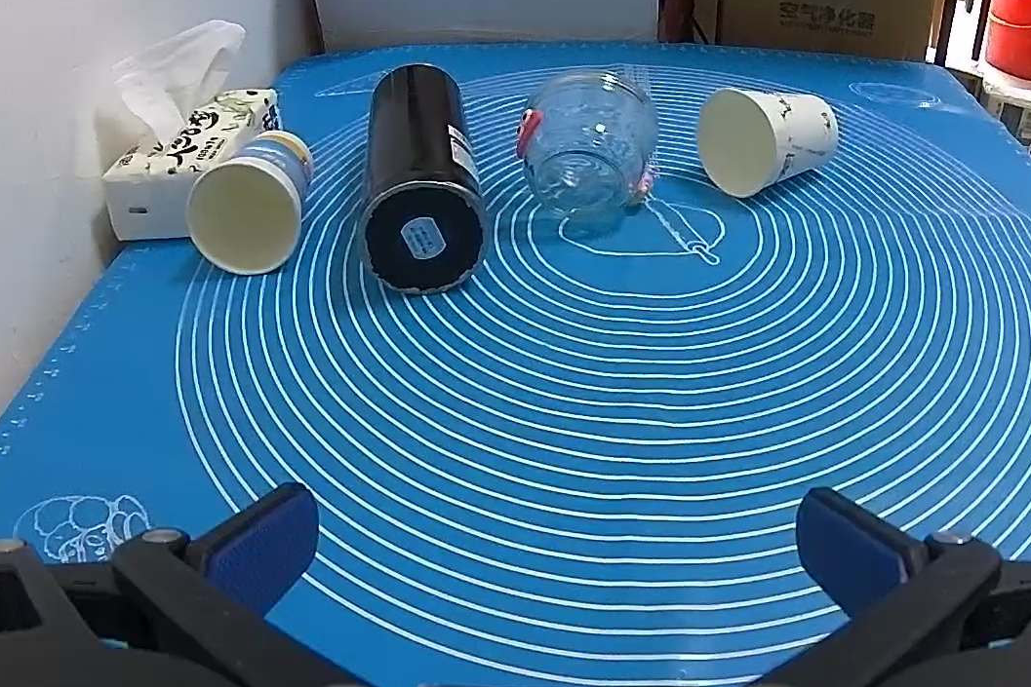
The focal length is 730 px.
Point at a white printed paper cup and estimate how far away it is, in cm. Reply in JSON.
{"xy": [765, 141], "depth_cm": 40.9}
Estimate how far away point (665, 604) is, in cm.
23.7
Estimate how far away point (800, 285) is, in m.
0.375
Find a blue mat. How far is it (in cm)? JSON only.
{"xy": [609, 414], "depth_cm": 30.8}
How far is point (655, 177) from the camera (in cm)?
46.5
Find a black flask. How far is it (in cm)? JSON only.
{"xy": [423, 180], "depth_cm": 34.0}
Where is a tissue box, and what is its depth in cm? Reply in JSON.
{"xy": [184, 151], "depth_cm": 40.4}
